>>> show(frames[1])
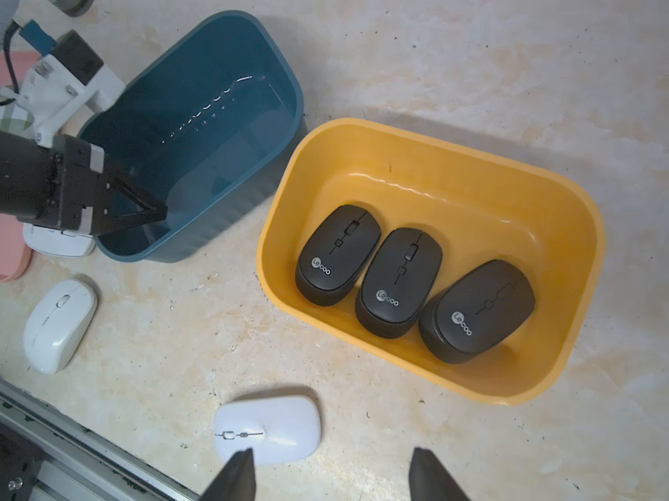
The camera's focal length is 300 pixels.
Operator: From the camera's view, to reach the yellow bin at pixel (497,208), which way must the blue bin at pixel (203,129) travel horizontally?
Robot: Right
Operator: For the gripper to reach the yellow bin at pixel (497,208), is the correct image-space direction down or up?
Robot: Up
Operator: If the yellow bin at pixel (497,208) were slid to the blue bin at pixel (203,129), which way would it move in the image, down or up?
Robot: Up
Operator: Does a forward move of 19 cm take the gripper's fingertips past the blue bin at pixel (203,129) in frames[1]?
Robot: No
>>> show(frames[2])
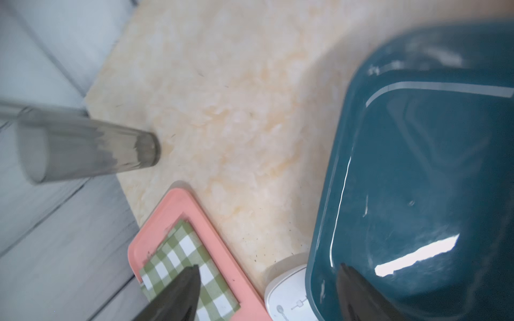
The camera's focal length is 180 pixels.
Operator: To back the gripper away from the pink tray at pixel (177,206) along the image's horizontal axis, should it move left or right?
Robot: Right
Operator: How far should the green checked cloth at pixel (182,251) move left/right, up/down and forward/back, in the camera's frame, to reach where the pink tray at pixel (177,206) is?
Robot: 1.8 cm to the left; 6.1 cm up; 2.0 cm forward
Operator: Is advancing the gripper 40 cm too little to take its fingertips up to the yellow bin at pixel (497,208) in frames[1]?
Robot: No
